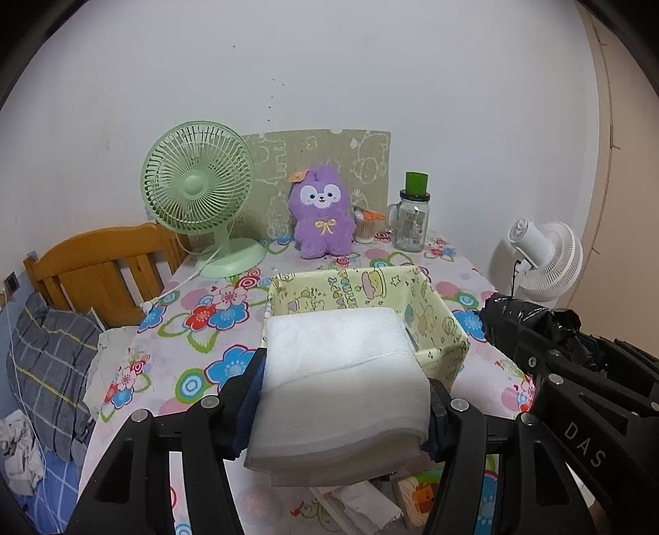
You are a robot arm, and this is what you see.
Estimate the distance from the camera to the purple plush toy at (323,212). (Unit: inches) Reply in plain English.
It's roughly 21.0 inches from the lens.
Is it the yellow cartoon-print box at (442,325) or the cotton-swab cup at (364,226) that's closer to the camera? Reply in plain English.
Should be the yellow cartoon-print box.
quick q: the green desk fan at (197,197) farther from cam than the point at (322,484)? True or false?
True
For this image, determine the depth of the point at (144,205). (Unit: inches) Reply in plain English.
21.4 inches.
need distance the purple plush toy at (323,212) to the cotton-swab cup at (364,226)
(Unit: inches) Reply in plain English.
4.7 inches
